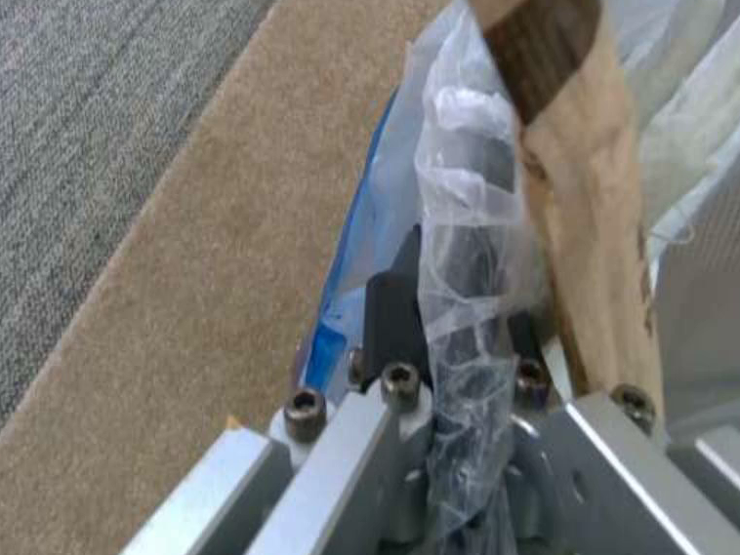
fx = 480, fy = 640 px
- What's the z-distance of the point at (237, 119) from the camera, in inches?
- The distance between the lens and the point at (237, 119) is 18.1 inches.
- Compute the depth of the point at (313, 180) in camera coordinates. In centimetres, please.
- The distance from the camera to the point at (313, 180) is 45.0 centimetres.
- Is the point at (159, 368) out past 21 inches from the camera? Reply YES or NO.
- NO
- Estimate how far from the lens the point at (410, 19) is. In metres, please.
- The point at (410, 19) lies at roughly 0.541 metres from the camera.
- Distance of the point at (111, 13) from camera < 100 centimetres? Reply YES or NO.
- YES
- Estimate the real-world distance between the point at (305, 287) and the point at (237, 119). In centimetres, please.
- Straight-line distance, the point at (305, 287) to the point at (237, 119): 14.6 centimetres.
